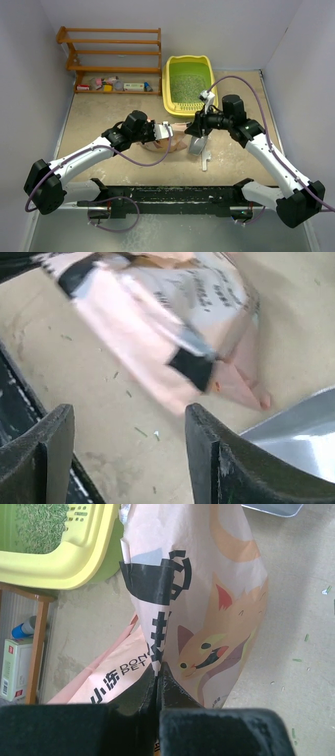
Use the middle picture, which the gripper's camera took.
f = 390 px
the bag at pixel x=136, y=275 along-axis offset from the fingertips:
84 mm.
